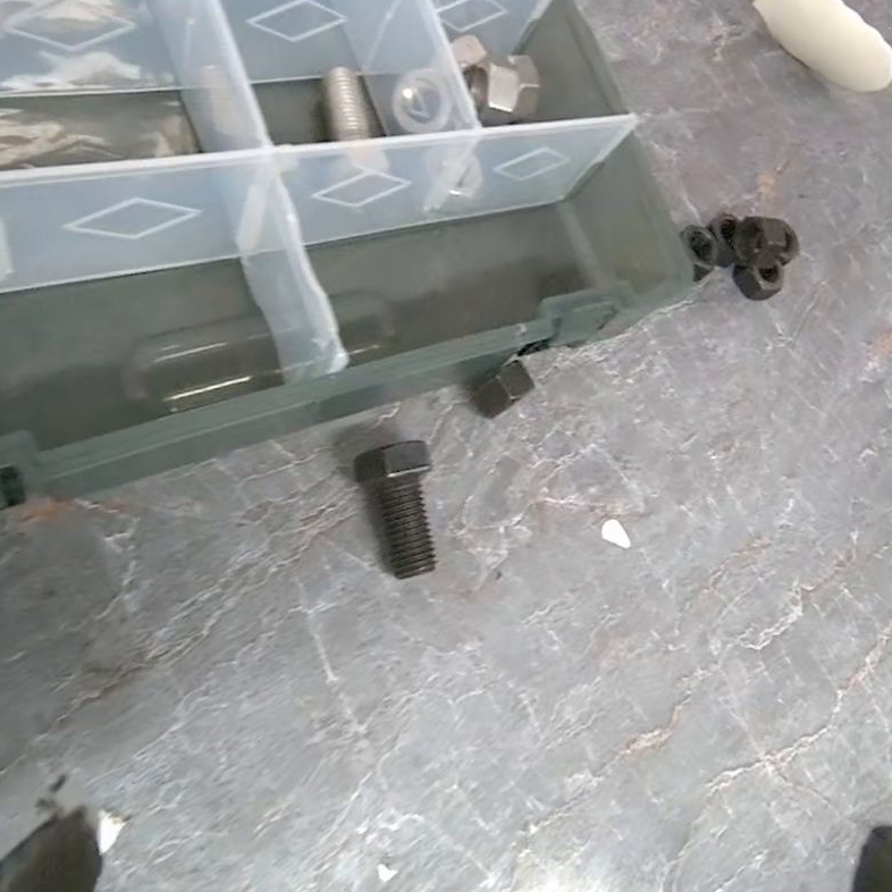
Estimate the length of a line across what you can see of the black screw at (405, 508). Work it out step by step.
Physical span ≈ 4.0 cm
Endpoints: (387, 446), (424, 572)
Span in pixels = √((424 - 387)² + (572 - 446)²) = 131 px
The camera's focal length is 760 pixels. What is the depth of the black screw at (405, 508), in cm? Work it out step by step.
Distance = focal length × physical span / span in pixels = 760 × 4.0 / 131 = 23.2 cm
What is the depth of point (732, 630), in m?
0.304
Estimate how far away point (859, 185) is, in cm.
43.3
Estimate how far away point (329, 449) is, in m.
0.259
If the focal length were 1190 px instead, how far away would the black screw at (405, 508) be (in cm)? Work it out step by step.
Distance = focal length × physical span / span in pixels = 1190 × 4.0 / 131 = 36.3 cm
